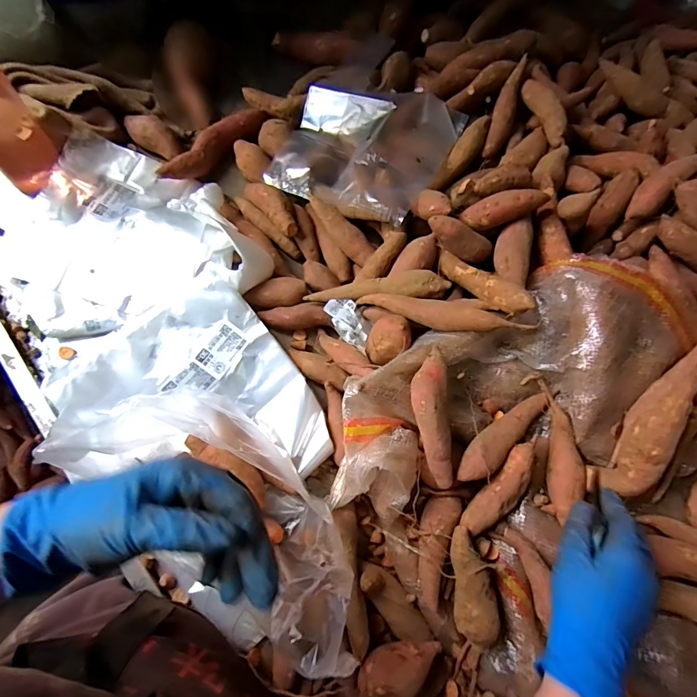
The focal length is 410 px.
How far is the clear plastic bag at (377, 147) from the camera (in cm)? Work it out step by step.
Edge pixels: (418, 92), (349, 217)
True span ≈ 19.2 cm
Span in the image = sqrt((418 - 349)^2 + (217 - 92)^2) = 143 px
Depth = focal length * true span / span in the image = 410 * 19.2 / 143 = 55.0 cm
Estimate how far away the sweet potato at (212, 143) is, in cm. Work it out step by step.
Edge pixels: (173, 179), (255, 108)
True span ≈ 15.1 cm
Span in the image = sqrt((255 - 173)^2 + (179 - 108)^2) = 108 px
Depth = focal length * true span / span in the image = 410 * 15.1 / 108 = 57.3 cm
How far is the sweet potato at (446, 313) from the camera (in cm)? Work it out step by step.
Edge pixels: (358, 304), (535, 326)
True span ≈ 19.0 cm
Span in the image = sqrt((535 - 358)^2 + (326 - 304)^2) = 178 px
Depth = focal length * true span / span in the image = 410 * 19.0 / 178 = 43.8 cm
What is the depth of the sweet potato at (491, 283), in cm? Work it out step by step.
Edge pixels: (438, 261), (534, 307)
True span ≈ 11.7 cm
Span in the image = sqrt((534 - 438)^2 + (307 - 261)^2) = 106 px
Depth = focal length * true span / span in the image = 410 * 11.7 / 106 = 45.3 cm
